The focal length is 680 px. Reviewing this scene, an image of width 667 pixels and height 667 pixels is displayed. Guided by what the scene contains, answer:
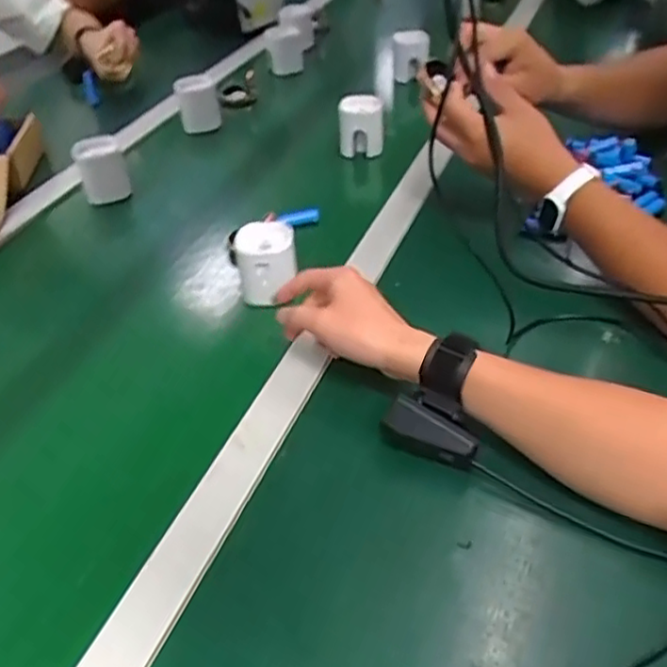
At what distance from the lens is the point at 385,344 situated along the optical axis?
520mm

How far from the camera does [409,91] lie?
111.2 centimetres

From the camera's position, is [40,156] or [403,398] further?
[40,156]

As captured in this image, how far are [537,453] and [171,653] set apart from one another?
27.7cm

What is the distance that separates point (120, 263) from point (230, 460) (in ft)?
1.716

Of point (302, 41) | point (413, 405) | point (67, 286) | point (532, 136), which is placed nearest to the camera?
point (413, 405)

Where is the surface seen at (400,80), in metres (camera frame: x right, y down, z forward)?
(0.119, -0.447, 1.209)

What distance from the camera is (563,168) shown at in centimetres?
70.4

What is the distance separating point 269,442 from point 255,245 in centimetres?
23.1

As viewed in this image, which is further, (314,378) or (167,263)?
(167,263)

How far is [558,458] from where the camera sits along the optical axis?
0.478m

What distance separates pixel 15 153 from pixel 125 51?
0.348 metres

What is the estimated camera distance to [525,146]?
69.3cm

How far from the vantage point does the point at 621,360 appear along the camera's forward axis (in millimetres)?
603

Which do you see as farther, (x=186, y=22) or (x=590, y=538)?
(x=186, y=22)

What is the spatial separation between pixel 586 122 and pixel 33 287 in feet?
2.523

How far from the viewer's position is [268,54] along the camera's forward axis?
1223 mm

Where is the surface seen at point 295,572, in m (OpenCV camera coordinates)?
(-0.026, 0.161, 0.462)

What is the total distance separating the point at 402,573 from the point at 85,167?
0.668 metres

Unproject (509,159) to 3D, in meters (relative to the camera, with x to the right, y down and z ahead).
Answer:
(0.188, -0.186, 0.732)

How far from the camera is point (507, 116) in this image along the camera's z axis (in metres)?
0.680

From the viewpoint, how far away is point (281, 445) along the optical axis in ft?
1.769

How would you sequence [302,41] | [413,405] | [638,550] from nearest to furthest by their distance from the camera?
1. [638,550]
2. [413,405]
3. [302,41]
